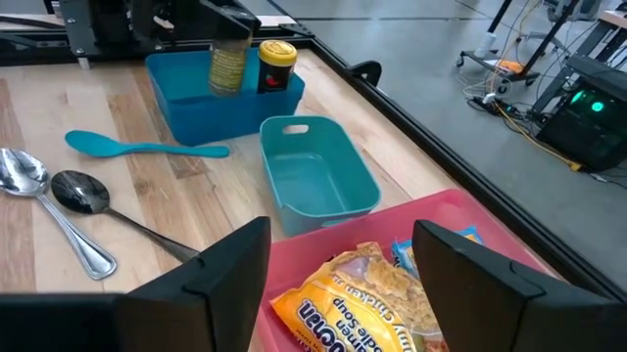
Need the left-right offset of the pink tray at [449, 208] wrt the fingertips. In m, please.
right by 0.140
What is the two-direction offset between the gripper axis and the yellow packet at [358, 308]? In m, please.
right by 0.025, then down by 0.132
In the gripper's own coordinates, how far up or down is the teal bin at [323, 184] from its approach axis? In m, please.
down by 0.094
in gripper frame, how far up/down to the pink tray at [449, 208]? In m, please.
down by 0.101
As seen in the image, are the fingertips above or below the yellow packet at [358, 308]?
above
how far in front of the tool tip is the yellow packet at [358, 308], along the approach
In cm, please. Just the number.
10.6
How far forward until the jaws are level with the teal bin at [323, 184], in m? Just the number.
0.280
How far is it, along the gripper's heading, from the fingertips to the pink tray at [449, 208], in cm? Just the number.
22.5
